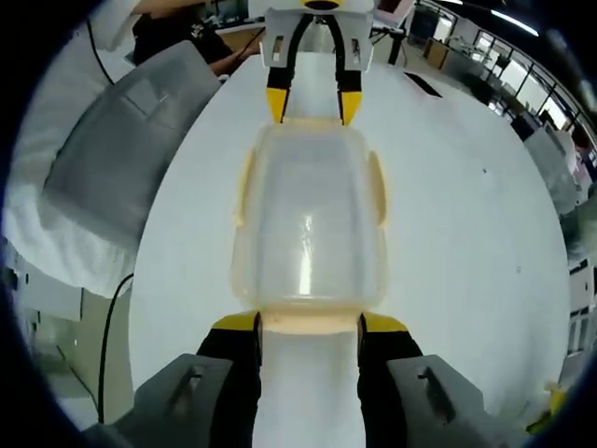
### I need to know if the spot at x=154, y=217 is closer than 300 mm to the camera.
Yes.

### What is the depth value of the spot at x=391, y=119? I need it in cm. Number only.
30.2

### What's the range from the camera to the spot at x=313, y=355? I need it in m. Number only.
0.159

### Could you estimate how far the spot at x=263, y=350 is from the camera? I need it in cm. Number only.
16.0

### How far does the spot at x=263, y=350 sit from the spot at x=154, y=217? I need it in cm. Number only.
21.8

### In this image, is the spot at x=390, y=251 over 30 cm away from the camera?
No.

